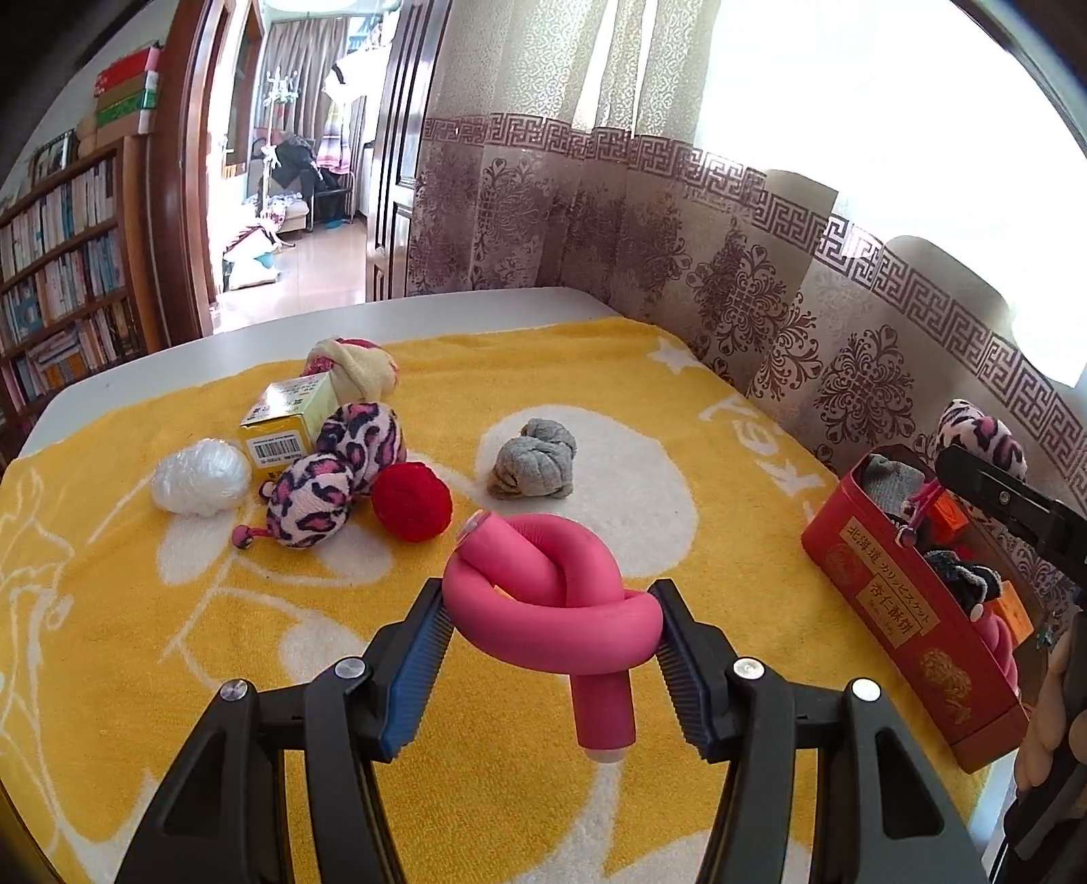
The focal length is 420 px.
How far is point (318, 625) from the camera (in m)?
0.157
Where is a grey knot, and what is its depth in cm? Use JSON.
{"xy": [537, 460], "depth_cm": 21.2}
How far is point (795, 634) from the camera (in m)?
0.192
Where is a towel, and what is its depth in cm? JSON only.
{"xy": [680, 381], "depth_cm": 38.7}
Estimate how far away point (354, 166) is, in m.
2.871
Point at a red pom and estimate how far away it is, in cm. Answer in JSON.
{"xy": [412, 502], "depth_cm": 18.3}
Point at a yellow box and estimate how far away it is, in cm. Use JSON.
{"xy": [289, 422], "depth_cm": 18.2}
